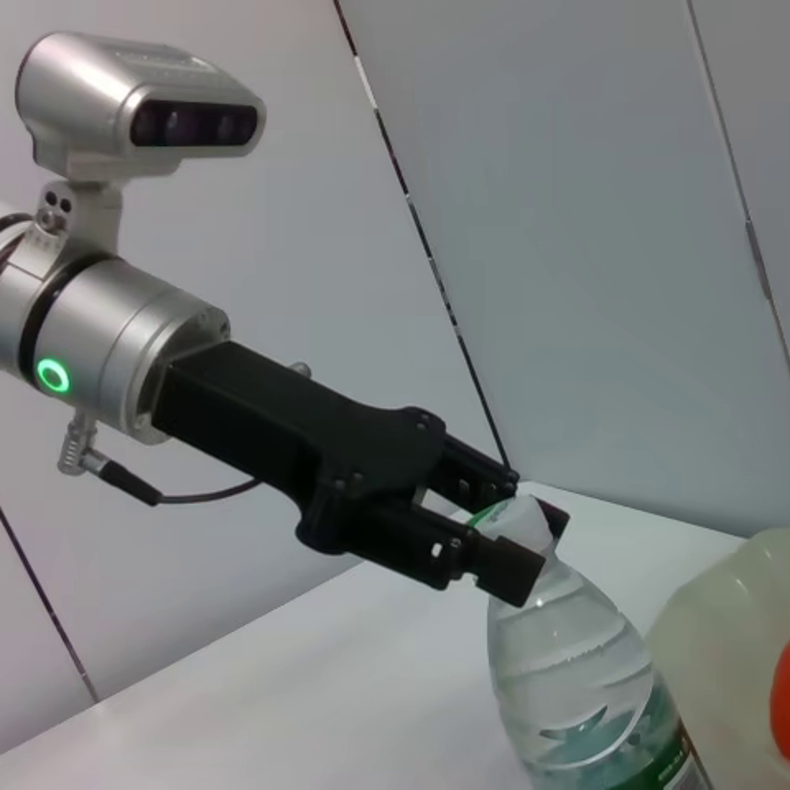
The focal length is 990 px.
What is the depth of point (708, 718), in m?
0.459
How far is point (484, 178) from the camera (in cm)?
78.8
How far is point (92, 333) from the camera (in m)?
0.347
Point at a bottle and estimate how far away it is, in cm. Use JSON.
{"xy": [590, 720], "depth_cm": 34.7}
